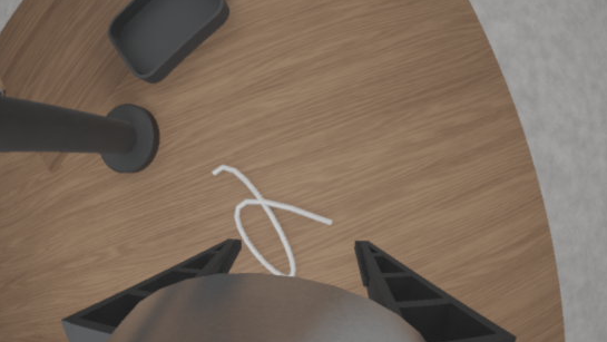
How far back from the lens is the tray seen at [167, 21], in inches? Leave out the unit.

15.9

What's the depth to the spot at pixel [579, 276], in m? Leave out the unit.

1.033

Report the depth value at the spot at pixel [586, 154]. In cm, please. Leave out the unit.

103.1

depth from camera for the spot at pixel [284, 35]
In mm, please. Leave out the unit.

397

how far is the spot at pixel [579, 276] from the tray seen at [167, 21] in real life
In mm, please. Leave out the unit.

1615

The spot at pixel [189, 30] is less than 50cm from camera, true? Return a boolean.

True

